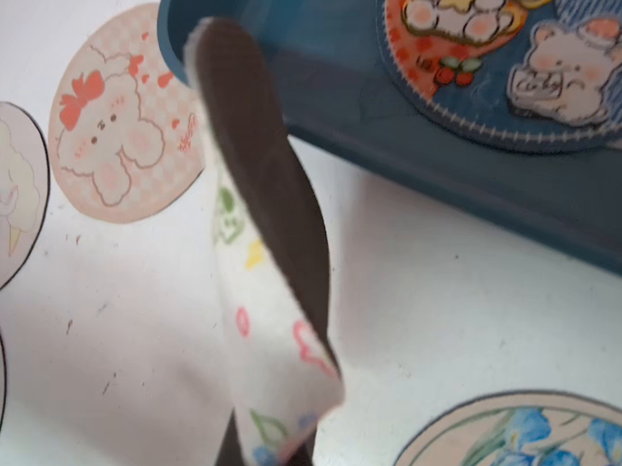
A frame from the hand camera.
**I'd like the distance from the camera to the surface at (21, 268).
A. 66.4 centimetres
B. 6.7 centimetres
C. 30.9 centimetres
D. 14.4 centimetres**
C. 30.9 centimetres

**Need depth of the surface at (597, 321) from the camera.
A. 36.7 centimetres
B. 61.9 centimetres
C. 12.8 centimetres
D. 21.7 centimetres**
D. 21.7 centimetres

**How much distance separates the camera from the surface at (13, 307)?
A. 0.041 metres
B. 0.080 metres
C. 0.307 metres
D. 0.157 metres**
C. 0.307 metres

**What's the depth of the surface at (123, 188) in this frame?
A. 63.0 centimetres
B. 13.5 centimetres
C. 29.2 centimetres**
C. 29.2 centimetres

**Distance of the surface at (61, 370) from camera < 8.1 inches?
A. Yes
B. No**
B. No

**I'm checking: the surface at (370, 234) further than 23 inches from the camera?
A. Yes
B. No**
B. No

